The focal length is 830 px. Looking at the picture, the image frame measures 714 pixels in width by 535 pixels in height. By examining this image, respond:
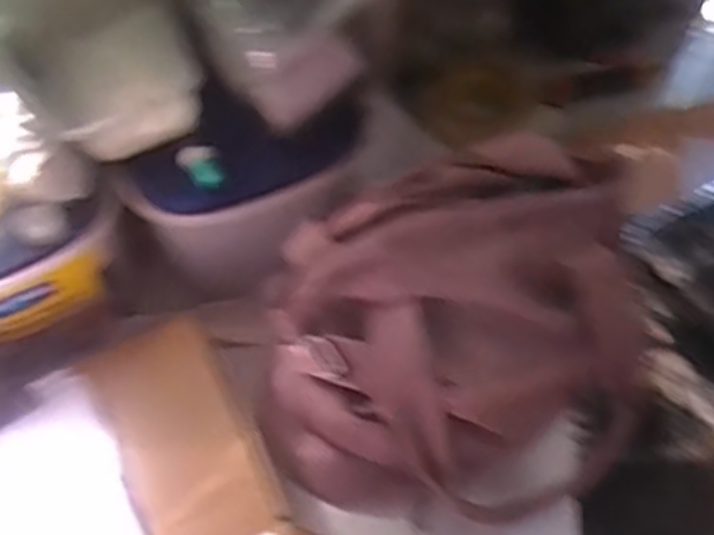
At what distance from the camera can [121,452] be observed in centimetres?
65.9

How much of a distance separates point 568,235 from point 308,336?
0.197 m

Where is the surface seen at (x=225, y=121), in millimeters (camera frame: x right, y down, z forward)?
(-112, -124, 704)

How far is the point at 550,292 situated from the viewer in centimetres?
57.9

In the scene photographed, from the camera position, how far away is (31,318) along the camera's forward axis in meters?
0.711

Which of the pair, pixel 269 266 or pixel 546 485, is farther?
pixel 269 266

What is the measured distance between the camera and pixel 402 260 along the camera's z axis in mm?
578

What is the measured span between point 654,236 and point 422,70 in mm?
317

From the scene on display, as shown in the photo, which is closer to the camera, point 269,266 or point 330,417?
point 330,417

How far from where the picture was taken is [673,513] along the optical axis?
0.701 metres

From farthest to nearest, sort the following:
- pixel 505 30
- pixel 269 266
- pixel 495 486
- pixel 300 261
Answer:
pixel 505 30 > pixel 269 266 > pixel 495 486 > pixel 300 261

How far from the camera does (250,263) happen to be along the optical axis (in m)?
0.767

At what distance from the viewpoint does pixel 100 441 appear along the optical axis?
2.089 feet

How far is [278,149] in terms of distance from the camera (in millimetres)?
708

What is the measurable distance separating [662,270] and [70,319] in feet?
1.767

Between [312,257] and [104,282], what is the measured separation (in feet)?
0.802

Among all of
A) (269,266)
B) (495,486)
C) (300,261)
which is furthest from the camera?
(269,266)

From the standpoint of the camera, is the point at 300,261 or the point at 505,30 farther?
the point at 505,30

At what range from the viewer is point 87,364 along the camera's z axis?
716 millimetres

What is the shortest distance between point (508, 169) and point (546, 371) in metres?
0.149

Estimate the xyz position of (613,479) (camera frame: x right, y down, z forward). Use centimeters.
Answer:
(21.8, 18.0, 71.1)

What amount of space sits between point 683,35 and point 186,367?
0.717 m

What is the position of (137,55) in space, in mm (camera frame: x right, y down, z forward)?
(-182, -176, 684)
